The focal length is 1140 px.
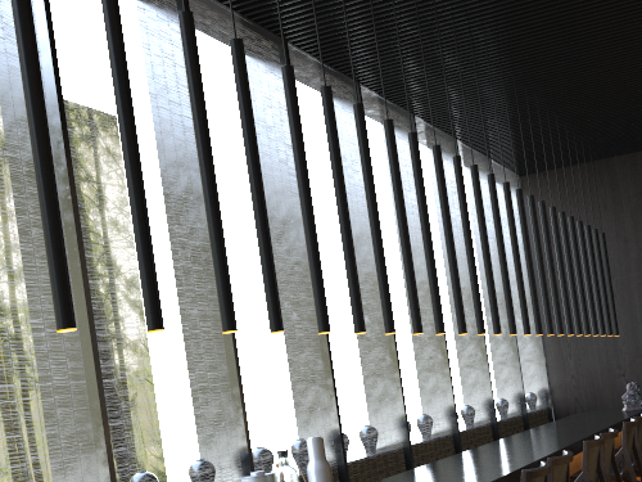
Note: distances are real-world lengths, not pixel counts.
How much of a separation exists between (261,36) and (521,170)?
7.37 metres

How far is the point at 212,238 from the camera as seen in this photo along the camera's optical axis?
14.7 ft

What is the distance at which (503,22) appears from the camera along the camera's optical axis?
8.97m

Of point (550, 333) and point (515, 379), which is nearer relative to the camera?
point (550, 333)

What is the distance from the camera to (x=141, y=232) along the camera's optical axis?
3.97m

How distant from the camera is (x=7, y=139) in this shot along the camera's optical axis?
543cm

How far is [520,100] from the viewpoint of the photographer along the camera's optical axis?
11.4m

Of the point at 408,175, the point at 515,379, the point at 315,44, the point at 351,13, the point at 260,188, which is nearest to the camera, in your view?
the point at 260,188

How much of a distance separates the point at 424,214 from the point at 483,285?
7125 mm

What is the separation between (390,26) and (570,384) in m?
7.81

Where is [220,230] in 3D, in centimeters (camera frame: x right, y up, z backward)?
(-39, 4, -449)

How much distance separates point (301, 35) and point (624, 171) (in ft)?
25.1

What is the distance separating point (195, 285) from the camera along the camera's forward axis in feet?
23.3

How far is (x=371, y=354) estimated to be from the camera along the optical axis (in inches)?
367

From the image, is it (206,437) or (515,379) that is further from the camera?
(515,379)

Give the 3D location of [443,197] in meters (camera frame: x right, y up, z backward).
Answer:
(0.81, 0.28, -7.59)

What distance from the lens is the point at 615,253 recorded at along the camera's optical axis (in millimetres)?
14974

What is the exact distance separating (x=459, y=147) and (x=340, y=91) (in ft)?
12.0

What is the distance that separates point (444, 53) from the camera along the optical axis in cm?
948

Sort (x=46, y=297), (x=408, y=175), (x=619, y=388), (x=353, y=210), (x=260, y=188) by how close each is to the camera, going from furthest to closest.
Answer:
(x=619, y=388) → (x=408, y=175) → (x=353, y=210) → (x=46, y=297) → (x=260, y=188)

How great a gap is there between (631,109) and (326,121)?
293 inches

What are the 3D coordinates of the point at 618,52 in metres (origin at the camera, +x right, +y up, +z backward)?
(2.59, 1.63, -10.16)

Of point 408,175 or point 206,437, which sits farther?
point 408,175
